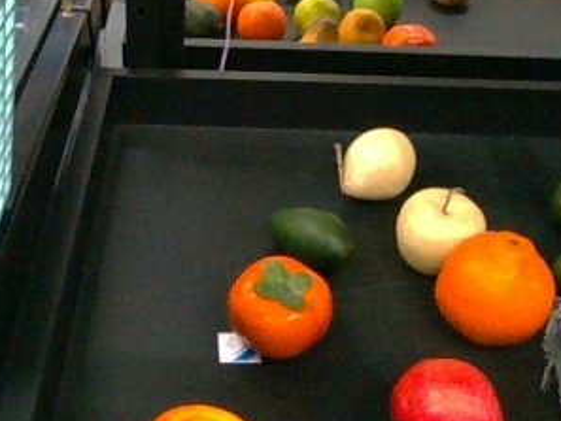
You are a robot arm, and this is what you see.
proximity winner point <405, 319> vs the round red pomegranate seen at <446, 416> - the round red pomegranate seen at <446, 416>
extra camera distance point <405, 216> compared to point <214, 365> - 13.1 centimeters
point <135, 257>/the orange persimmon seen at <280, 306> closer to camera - the orange persimmon seen at <280, 306>
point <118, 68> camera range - 93.8 centimeters
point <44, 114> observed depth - 65.7 centimeters
